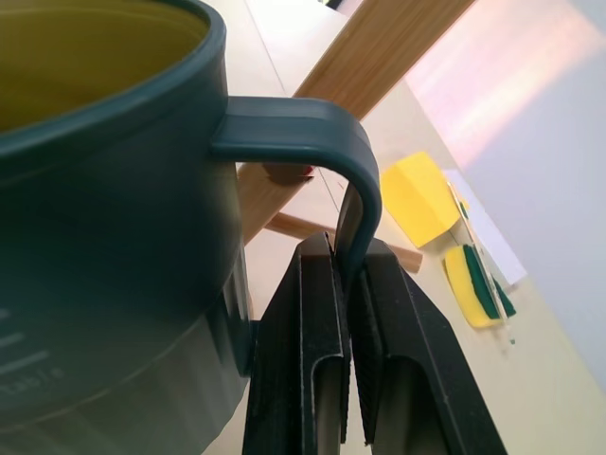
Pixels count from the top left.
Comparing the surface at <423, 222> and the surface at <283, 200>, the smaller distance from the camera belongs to the surface at <283, 200>.
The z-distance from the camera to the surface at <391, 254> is eight centimetres.
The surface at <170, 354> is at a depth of eight centimetres.
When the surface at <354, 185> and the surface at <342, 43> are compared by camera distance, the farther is the surface at <342, 43>.
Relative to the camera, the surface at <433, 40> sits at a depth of ten centimetres.
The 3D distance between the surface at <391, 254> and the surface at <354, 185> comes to two centimetres.
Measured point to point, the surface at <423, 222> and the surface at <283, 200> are thirty centimetres apart.
